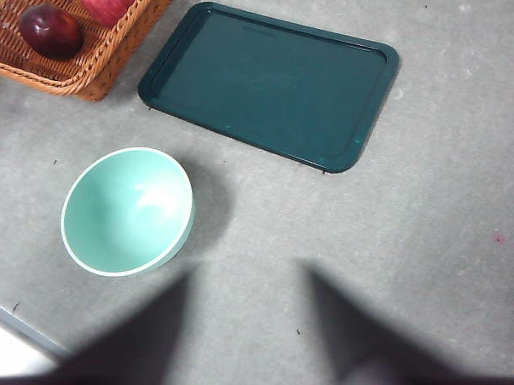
Measured from the fingertips in the gripper frame, the tray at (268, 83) lies 2.3 centimeters right, 1.7 centimeters up and 34.1 centimeters forward.
